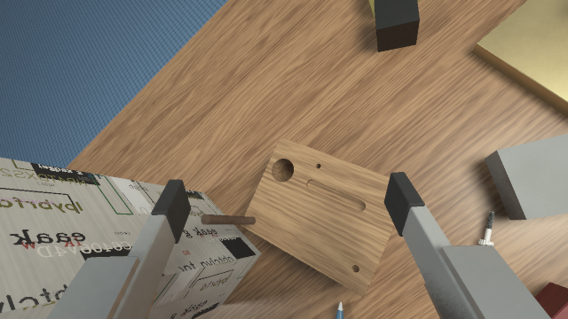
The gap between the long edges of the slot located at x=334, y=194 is 0.3in.
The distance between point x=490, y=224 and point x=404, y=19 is 7.5in.
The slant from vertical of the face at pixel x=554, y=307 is 1 deg.
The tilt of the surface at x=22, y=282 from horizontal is 90 deg.
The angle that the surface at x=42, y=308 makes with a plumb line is 1 deg.
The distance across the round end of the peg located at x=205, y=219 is 0.3in.
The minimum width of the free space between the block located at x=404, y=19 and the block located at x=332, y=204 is 5.0in.
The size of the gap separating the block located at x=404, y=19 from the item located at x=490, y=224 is 6.7in.
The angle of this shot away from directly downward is 25 deg.
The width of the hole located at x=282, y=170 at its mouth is 0.8in.
